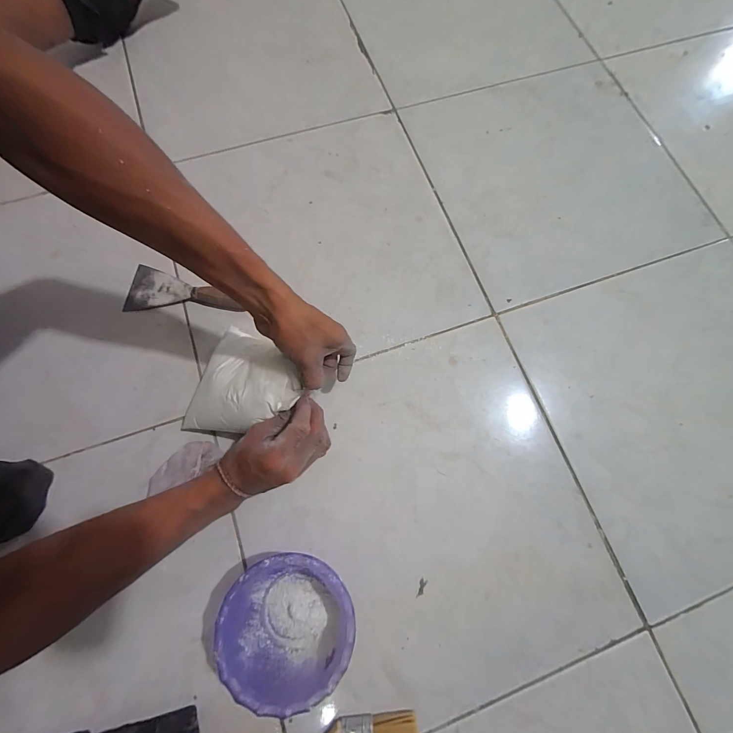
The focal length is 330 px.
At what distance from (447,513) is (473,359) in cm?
19.9

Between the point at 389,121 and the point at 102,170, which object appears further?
the point at 389,121

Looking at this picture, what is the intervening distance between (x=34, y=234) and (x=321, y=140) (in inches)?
17.43

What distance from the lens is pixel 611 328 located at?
17.75 inches

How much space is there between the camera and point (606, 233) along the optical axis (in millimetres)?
502

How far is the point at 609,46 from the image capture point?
636 millimetres

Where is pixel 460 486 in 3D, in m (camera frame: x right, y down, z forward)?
(0.115, 0.147, 0.394)

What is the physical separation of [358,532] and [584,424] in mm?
317

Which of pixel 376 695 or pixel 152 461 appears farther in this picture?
pixel 152 461

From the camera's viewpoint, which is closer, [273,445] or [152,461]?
[273,445]

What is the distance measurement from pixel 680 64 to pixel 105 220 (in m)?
0.97

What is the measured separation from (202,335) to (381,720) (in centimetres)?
48.0

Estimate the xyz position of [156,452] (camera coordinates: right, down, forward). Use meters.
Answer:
(-0.259, 0.108, 0.412)

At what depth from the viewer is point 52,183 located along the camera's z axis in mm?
243

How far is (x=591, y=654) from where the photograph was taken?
0.35 m

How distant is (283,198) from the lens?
20.35 inches

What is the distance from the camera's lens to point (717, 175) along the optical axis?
55.4cm

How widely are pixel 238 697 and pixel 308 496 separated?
0.18 metres

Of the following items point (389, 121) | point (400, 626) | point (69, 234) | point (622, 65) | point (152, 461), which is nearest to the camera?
point (400, 626)

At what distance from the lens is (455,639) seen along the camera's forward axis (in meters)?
0.35

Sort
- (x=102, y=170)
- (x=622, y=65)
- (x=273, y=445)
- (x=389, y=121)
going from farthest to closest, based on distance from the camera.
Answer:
1. (x=622, y=65)
2. (x=389, y=121)
3. (x=273, y=445)
4. (x=102, y=170)

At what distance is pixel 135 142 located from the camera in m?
0.24

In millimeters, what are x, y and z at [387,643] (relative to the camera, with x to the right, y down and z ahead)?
(23, 301, 349)
